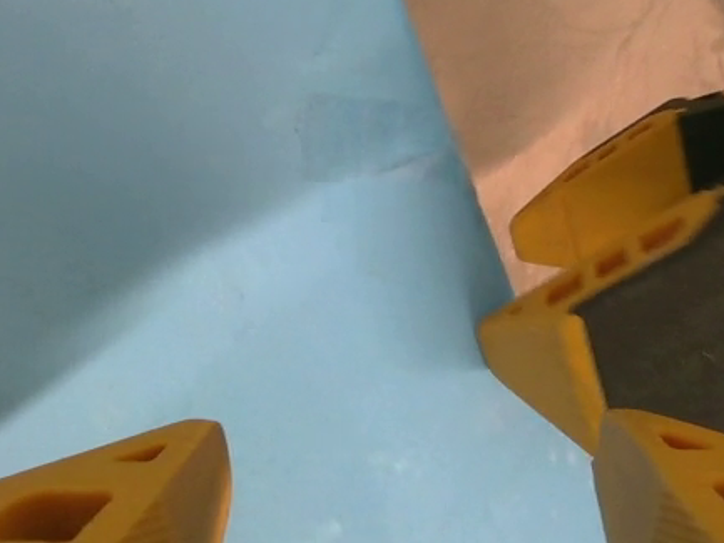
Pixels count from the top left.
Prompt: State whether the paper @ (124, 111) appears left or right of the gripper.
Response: left

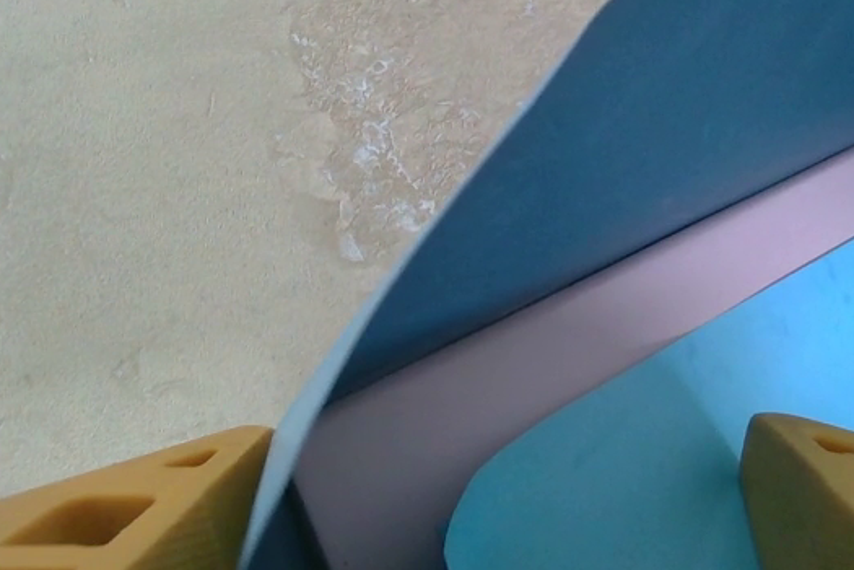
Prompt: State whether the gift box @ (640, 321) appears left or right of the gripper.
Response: right

